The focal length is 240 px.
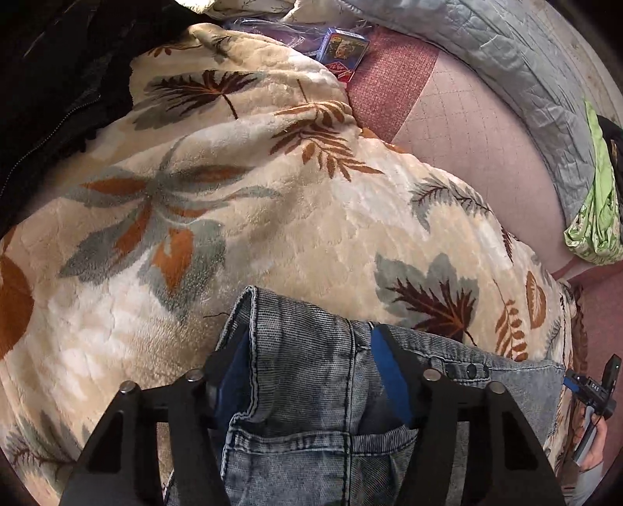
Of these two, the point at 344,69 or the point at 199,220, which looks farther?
the point at 344,69

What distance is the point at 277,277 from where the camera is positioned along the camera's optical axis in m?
0.151

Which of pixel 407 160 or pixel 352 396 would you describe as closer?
pixel 352 396

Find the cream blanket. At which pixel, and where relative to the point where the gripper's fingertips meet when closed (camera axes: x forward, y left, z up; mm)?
(272, 217), offset (30, 26, 69)

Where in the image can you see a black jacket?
[58,78]

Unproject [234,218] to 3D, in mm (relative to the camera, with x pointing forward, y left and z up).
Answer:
(142, 47, 31)

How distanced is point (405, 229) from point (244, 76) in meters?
0.244

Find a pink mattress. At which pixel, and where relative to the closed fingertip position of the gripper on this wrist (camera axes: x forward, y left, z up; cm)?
[467,136], offset (13.7, -24.2, 23.7)

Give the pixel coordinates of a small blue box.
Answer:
[343,51]

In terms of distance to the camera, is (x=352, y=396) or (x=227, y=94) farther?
(x=227, y=94)

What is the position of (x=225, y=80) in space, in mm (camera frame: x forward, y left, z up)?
(188, 93, 203)

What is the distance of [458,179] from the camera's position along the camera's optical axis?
0.315 m

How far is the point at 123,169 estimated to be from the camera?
115mm

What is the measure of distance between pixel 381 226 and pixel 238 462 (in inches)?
8.15

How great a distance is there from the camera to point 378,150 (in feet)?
0.876

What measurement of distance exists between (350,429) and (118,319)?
0.136 m

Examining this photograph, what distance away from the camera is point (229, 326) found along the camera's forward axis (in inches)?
4.64

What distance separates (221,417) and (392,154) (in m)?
0.321

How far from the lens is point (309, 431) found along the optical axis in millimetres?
103

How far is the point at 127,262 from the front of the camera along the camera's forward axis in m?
0.112

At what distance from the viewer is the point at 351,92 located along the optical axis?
0.283 meters
